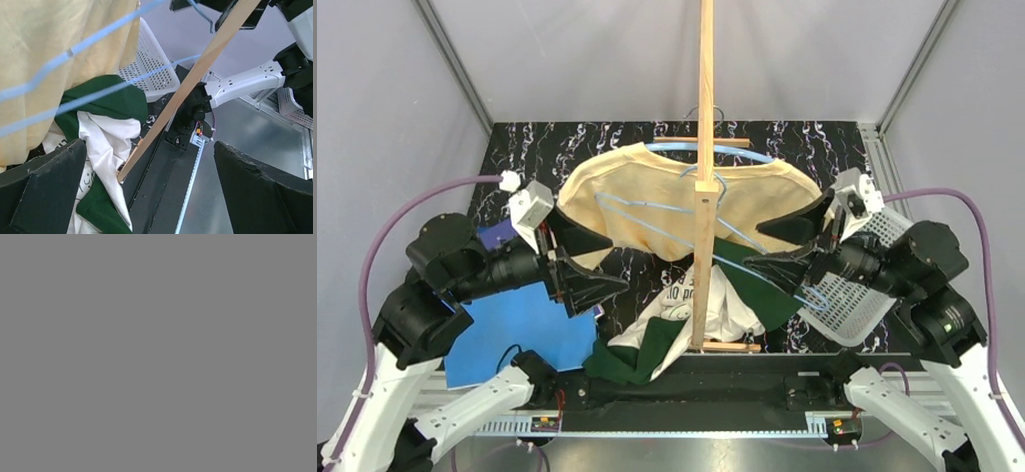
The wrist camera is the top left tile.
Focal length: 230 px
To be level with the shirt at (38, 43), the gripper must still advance 4.8 in.
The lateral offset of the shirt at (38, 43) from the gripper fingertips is 4.7 in left.
